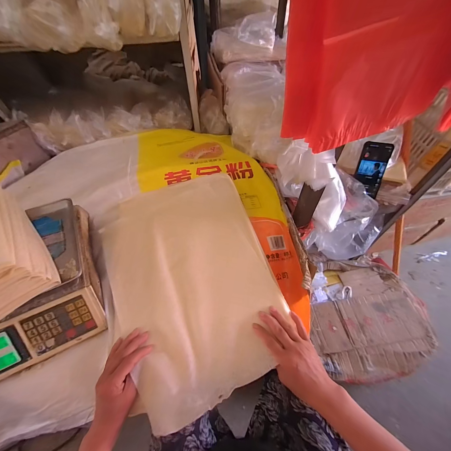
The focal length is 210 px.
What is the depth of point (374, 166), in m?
0.57
